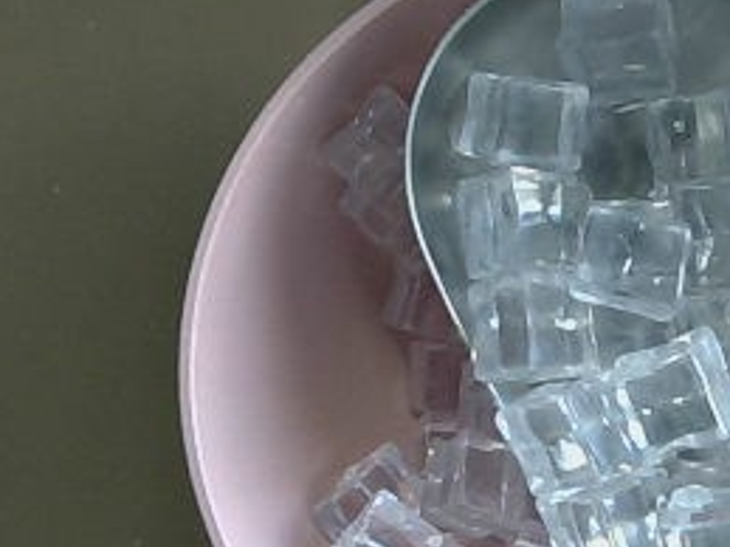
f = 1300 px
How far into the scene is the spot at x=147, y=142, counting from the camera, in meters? 0.407
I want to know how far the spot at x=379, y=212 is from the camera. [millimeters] 338
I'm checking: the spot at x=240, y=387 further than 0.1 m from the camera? Yes
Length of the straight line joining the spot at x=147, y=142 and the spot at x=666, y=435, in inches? 7.7
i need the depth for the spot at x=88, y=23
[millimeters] 414
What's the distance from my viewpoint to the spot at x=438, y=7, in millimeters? 305
